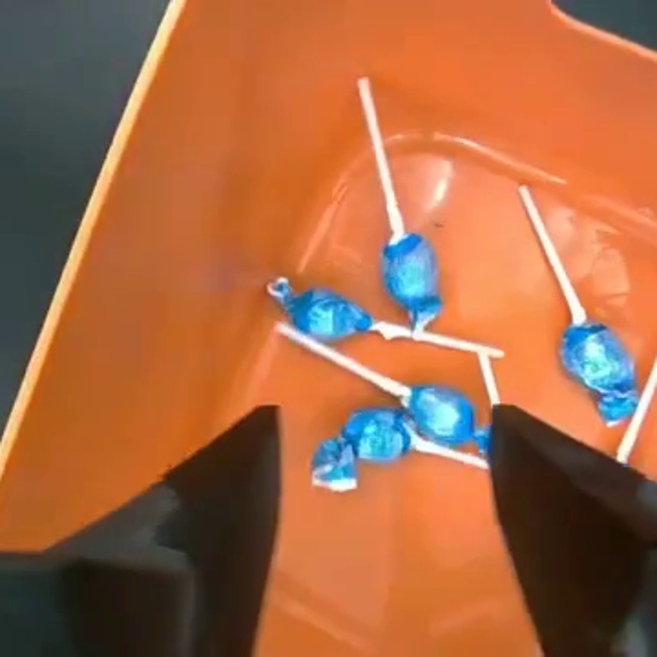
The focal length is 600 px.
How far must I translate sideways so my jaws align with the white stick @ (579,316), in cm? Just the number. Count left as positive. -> -7.5
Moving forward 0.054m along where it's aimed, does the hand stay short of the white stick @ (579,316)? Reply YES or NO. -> YES.
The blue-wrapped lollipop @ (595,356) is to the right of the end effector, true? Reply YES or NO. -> YES.
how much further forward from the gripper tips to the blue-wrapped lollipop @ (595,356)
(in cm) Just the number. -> 8.0
